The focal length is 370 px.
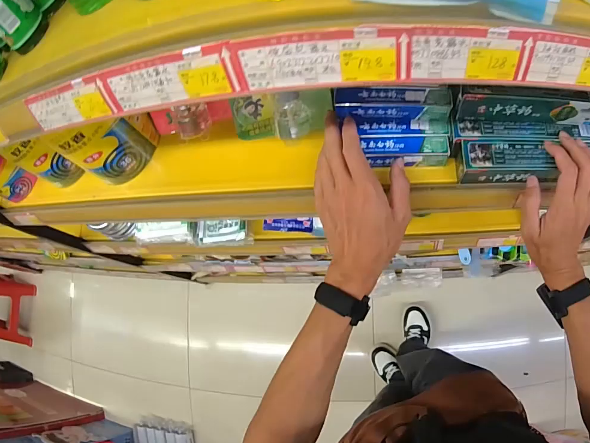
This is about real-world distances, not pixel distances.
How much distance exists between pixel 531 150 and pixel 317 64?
0.939ft

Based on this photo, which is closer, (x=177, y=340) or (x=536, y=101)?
(x=536, y=101)

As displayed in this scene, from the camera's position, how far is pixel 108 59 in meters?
0.199

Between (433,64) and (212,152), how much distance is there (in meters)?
0.339

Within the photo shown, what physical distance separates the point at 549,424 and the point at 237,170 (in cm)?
138.7

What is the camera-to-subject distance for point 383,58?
17.7cm

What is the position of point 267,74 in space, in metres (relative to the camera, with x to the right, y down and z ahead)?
(-0.018, -0.081, 0.196)

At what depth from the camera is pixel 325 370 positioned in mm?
360

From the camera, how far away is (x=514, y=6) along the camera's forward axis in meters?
0.138

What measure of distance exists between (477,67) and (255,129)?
12.74 inches

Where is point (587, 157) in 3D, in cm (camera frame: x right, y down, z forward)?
(30.8, -6.8, 29.8)

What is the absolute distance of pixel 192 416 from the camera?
136.2cm

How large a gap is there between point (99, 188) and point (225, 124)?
23.2cm

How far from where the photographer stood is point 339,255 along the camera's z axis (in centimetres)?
39.4

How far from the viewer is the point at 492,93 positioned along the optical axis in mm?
313

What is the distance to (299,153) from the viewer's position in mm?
423

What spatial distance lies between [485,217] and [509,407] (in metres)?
0.374

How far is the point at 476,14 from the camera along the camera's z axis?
0.480 ft

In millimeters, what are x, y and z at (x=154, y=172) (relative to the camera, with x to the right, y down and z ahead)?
(-202, -66, 495)
